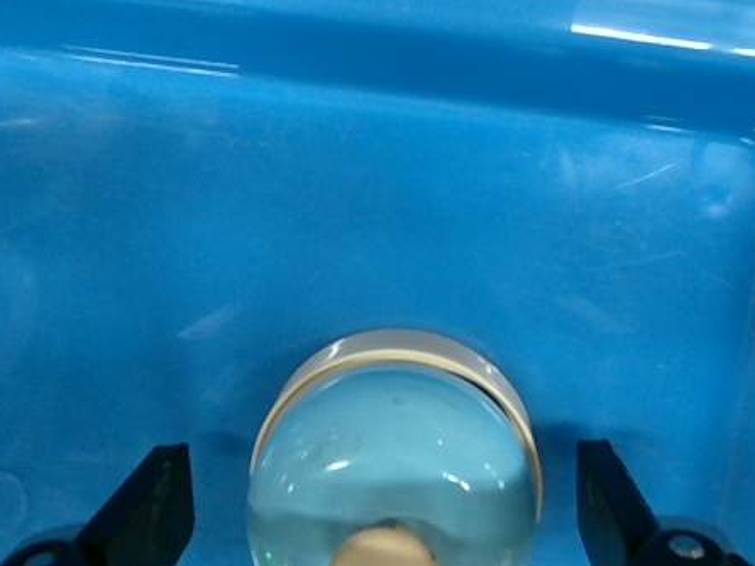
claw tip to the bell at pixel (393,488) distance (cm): 5
